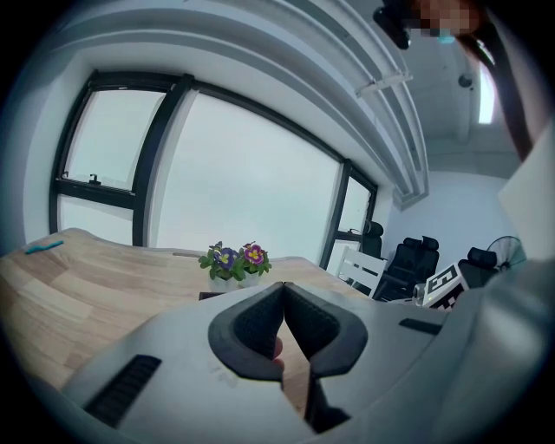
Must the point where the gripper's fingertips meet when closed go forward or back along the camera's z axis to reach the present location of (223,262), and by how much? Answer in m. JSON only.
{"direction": "forward", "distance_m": 0.189}

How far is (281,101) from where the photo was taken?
74.5cm

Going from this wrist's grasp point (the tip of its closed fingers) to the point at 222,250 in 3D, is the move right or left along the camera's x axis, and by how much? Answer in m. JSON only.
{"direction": "left", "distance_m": 0.159}

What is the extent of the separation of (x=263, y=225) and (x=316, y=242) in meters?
0.667

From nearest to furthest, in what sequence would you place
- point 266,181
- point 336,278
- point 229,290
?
point 229,290
point 336,278
point 266,181

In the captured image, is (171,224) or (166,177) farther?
(171,224)

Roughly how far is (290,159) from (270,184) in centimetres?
29.6

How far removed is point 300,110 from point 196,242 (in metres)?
1.223

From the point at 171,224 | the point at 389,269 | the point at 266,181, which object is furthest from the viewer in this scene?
the point at 389,269

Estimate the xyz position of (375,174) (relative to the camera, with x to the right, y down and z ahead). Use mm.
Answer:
(1245, -591, 1438)

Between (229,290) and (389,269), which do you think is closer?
(229,290)

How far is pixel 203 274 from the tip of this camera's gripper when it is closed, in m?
0.422

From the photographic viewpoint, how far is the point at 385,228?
1.624 metres

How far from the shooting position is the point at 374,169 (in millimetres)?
1317

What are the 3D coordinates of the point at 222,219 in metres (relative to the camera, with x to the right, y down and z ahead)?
(-0.411, 0.000, 0.891)

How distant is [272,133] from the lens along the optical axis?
0.950m

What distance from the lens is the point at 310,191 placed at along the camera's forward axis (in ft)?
4.046

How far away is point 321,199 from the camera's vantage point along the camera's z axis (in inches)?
52.04

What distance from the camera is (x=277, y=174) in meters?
1.034

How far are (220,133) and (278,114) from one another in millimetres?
485

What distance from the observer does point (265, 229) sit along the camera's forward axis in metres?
1.069

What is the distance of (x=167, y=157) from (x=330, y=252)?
5.554 ft

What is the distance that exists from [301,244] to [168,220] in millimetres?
1140

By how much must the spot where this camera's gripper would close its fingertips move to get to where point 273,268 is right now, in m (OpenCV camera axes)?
(-0.037, 0.179, 0.492)

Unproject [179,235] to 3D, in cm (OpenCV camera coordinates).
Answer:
(-68.8, 10.7, 76.1)

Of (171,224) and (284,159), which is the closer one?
(171,224)

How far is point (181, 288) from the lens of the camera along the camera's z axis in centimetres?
29.6
